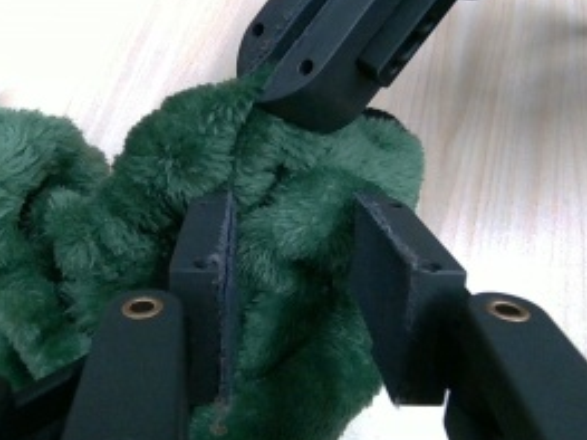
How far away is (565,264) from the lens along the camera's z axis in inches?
7.53

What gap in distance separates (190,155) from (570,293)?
0.15 m

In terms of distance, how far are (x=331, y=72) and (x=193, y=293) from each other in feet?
0.18

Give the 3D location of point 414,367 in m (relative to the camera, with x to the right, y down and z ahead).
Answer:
(0.019, 0.024, 0.080)

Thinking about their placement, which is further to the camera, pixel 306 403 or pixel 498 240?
pixel 498 240

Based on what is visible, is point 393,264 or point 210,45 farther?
point 210,45

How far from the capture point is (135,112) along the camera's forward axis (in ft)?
0.64

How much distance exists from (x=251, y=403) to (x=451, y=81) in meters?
0.17

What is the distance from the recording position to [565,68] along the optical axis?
0.24 m

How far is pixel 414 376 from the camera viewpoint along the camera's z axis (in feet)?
0.27

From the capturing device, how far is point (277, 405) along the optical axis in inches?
4.40

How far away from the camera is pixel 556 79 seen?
0.23 meters

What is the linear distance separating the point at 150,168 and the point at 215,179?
16 mm

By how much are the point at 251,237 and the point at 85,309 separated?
0.119 feet

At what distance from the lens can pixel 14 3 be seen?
0.21m

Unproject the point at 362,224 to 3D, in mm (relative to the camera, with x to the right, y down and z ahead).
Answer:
(13, 1, 97)

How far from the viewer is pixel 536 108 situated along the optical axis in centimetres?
22.5

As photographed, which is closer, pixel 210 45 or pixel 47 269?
pixel 47 269

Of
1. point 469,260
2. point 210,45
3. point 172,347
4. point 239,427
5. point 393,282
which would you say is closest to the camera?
point 172,347

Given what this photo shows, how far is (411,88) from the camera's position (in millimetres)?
220

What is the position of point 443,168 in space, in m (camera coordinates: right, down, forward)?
(0.060, -0.021, 0.203)

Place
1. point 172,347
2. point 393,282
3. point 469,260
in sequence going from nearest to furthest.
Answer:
point 172,347, point 393,282, point 469,260

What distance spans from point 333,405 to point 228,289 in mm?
49
